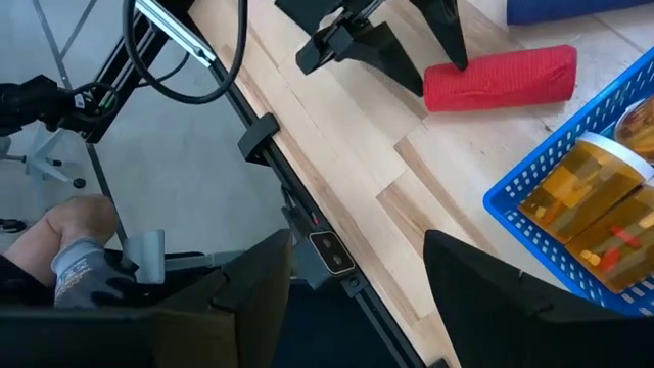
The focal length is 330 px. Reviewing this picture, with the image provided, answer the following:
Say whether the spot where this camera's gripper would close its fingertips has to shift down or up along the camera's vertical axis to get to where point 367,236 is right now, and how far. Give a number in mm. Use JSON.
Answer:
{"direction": "down", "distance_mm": 29}

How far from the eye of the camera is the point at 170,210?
1.869 metres

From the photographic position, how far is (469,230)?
0.280 m

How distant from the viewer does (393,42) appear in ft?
0.928

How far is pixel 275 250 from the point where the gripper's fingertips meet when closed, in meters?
0.033

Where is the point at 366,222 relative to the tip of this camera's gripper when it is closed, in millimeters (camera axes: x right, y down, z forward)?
(28, 15, 218)

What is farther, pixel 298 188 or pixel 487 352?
pixel 298 188

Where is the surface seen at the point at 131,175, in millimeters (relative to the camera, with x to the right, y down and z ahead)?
(-1245, -79, 2098)

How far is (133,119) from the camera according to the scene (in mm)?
2156

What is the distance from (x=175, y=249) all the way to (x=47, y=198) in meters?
1.481

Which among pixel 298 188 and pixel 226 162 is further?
pixel 226 162

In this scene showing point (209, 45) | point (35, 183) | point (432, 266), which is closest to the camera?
point (432, 266)

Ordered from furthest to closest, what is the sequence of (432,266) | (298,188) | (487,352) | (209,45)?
(209,45), (298,188), (432,266), (487,352)

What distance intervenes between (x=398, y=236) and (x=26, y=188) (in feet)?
11.349

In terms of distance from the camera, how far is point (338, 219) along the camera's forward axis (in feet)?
1.124

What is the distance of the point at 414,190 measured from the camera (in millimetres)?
307

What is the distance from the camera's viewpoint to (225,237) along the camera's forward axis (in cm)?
163.6

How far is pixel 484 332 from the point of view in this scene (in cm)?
7.2

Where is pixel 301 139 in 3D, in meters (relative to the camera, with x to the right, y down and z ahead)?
(-0.028, -0.054, 0.375)

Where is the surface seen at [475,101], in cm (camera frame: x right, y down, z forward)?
(11.8, -6.8, 26.2)

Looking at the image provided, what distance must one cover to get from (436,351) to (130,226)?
2201 millimetres

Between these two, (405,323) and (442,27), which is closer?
(442,27)

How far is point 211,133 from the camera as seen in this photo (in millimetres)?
1761

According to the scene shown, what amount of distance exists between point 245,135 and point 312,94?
98 mm

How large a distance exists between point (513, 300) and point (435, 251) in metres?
0.033

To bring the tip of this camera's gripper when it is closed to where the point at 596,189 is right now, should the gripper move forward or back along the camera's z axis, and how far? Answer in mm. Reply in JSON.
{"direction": "forward", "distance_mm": 104}

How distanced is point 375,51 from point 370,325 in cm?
25.0
